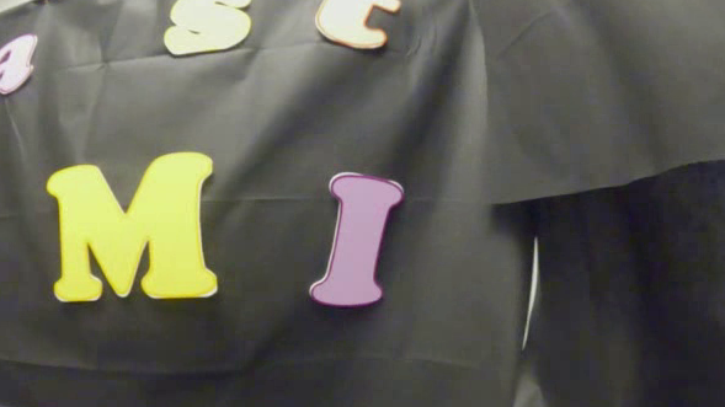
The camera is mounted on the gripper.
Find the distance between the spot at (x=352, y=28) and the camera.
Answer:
32.5 in.
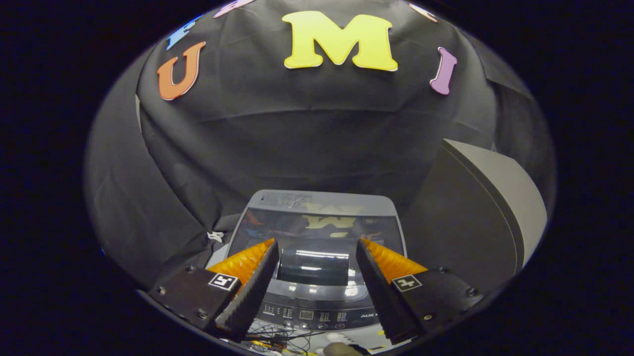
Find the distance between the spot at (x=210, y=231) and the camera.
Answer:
35.5 in.
